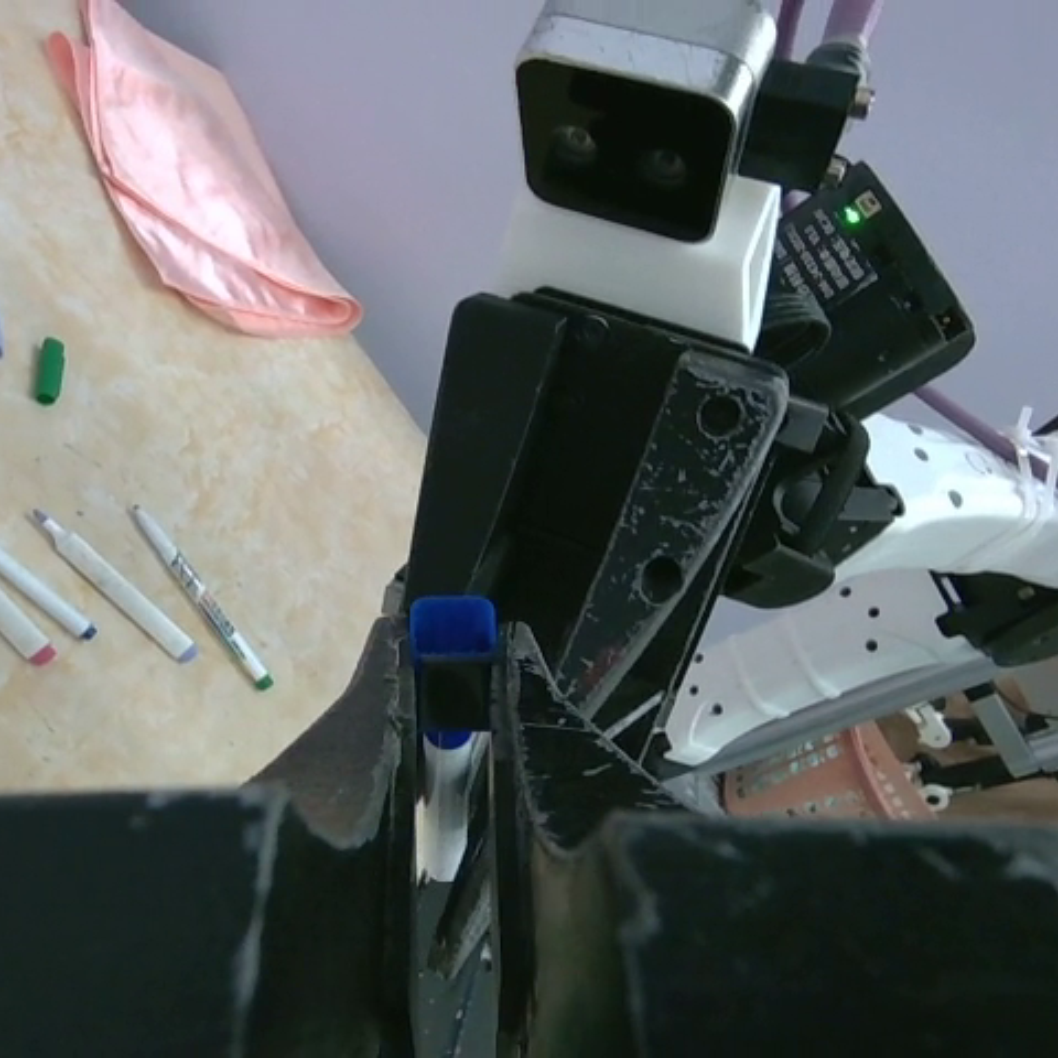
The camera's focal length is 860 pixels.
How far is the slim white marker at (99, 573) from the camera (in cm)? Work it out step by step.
Actual size ≈ 11.2 cm
Endpoints: (33, 513), (193, 658)
Size in pixels = √((193 - 33)² + (658 - 513)²) = 216 px
Distance = focal length · actual size / size in pixels = 860 · 11.2 / 216 = 44.6 cm
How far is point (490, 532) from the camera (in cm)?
17.0
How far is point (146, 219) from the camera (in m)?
0.62
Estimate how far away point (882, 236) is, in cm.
22.1
